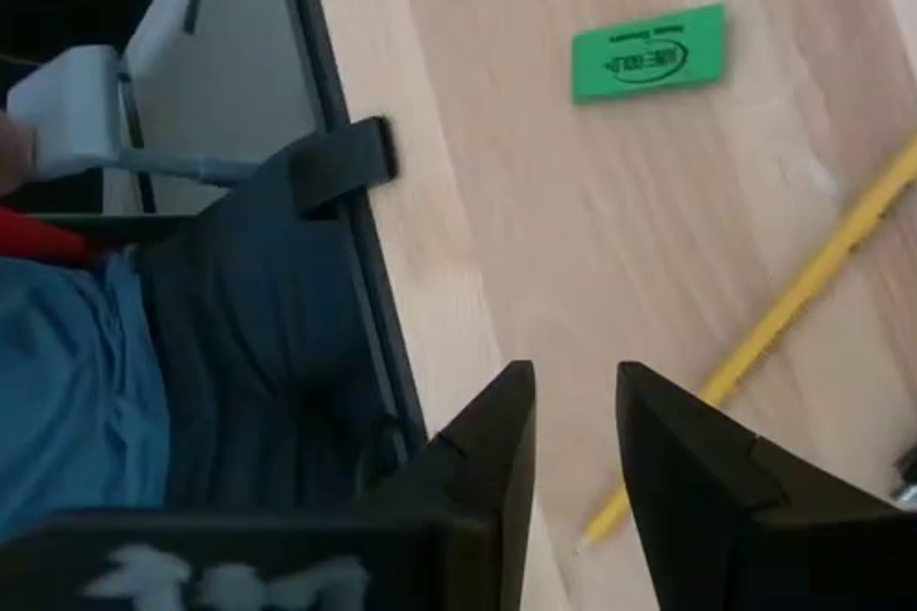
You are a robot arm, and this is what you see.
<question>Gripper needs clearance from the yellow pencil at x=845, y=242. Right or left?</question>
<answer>Left</answer>
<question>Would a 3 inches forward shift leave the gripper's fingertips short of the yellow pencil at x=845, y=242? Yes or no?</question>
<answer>No</answer>
